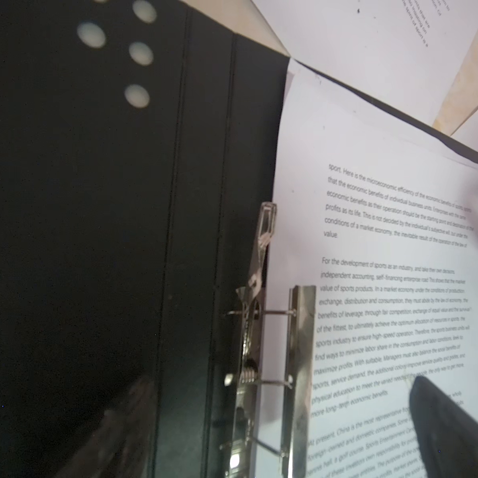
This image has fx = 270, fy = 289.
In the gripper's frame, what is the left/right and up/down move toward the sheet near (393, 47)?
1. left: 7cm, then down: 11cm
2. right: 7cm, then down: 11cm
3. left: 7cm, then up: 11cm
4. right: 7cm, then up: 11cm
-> 4
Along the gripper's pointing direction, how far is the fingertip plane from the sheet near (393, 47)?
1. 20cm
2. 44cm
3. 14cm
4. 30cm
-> 3
